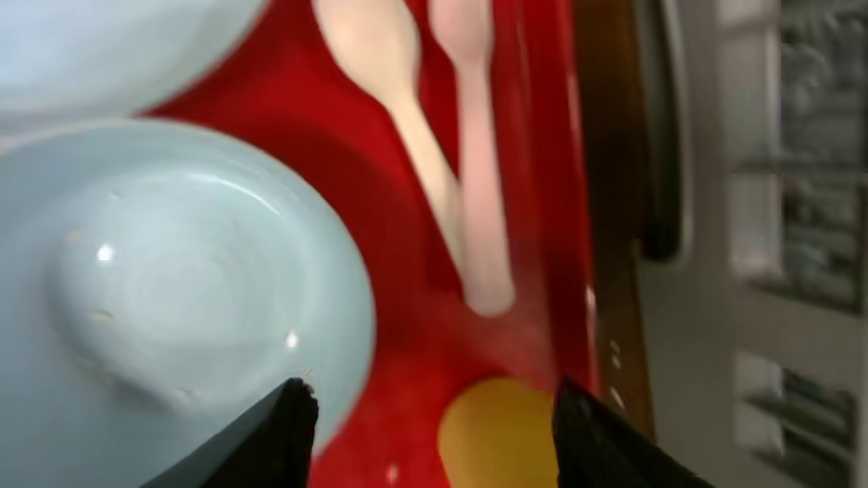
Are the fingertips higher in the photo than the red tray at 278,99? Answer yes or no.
No.

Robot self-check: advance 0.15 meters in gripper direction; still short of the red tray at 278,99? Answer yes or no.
No.

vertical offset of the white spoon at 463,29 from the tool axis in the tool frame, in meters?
up: 0.073

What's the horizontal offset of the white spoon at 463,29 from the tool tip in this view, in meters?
right: 0.012

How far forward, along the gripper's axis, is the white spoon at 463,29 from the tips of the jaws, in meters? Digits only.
0.117

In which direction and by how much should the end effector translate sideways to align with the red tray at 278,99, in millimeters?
left: 56

